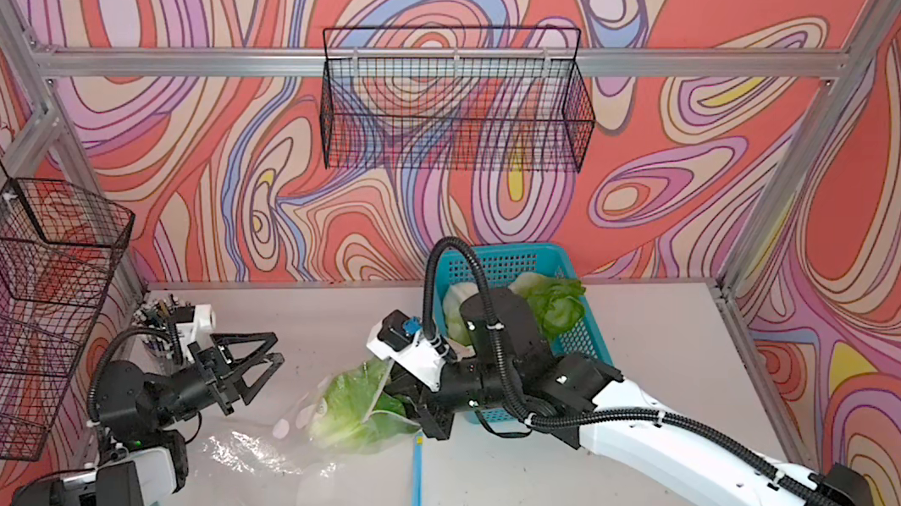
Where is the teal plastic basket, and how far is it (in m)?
(586, 338), 1.031 m
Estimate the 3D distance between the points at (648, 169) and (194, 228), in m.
0.825
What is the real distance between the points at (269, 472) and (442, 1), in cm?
73.3
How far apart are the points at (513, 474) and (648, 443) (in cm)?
46.2
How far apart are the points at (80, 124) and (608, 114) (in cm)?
84.8
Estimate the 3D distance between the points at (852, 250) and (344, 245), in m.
0.827
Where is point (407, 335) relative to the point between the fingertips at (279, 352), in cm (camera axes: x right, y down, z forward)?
16.6, -2.0, -16.7
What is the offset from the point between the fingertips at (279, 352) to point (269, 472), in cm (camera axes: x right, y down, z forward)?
-4.6, 18.7, 14.7
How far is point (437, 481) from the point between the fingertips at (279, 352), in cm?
32.4
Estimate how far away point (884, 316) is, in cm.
85.9
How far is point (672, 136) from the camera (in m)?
1.034
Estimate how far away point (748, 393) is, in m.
1.076
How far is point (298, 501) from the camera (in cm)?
92.6
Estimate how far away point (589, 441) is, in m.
0.564
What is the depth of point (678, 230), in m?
1.187
